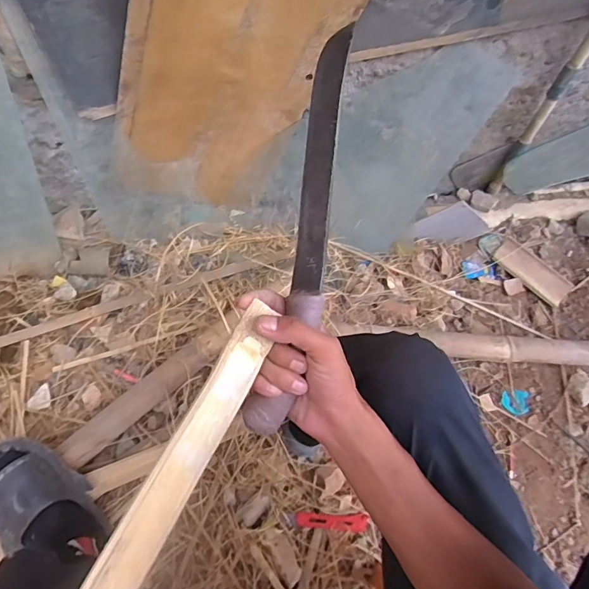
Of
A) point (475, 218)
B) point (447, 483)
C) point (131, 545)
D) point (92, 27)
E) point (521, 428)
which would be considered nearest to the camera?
point (131, 545)

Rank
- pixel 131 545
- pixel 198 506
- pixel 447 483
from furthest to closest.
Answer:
pixel 198 506, pixel 447 483, pixel 131 545

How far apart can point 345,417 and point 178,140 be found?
825 millimetres

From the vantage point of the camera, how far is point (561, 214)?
1.209 meters

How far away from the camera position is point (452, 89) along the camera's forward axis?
904mm

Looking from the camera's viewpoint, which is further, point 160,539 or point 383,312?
point 383,312

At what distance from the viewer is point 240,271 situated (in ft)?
3.453

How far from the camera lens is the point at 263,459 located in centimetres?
86.9

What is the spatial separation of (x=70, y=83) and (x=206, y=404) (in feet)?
2.583

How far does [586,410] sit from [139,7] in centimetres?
119.8

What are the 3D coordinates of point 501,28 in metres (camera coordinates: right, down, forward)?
(0.396, -0.511, 0.786)

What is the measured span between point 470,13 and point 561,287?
713 mm

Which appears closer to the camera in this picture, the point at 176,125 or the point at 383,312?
the point at 176,125

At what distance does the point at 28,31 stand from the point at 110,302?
1.855 feet

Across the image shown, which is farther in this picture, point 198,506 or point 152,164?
point 152,164

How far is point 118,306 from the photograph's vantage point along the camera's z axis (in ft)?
3.278

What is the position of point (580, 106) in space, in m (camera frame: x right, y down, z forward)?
(0.705, -0.466, 1.038)

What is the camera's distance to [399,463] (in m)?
0.385

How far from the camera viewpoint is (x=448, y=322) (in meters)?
1.085

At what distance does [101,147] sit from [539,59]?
0.980 m

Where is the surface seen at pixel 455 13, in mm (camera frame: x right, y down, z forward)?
(303, -531, 769)

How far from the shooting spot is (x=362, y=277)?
1104mm

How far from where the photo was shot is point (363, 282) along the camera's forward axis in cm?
109.9
